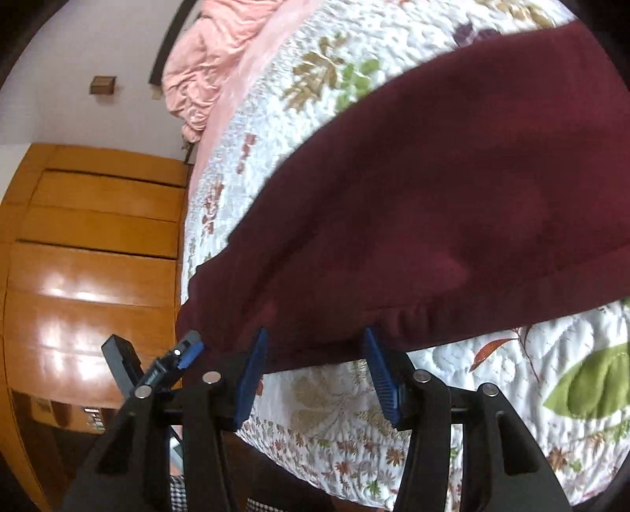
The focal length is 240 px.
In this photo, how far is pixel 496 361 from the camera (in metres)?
0.083

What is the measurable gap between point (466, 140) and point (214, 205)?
490 millimetres

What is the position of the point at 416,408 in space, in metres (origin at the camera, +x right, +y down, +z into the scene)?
(0.032, 0.045, 0.063)

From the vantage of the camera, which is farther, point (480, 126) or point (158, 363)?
point (158, 363)

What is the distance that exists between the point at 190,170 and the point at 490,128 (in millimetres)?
2619

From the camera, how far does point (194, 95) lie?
2.890 ft

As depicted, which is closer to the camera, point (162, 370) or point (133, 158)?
point (162, 370)

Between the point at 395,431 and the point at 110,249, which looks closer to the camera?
the point at 395,431

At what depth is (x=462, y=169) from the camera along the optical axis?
0.097 metres

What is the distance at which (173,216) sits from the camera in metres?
1.862

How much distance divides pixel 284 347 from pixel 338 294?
3.00 inches

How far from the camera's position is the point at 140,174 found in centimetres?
173.3

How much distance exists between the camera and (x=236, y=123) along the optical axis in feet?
1.488

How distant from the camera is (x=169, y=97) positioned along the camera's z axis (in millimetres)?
898

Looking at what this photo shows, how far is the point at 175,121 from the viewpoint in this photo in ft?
5.366

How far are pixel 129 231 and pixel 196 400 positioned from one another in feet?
7.043

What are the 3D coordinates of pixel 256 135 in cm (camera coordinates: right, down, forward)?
(-9.3, -21.2, 33.3)
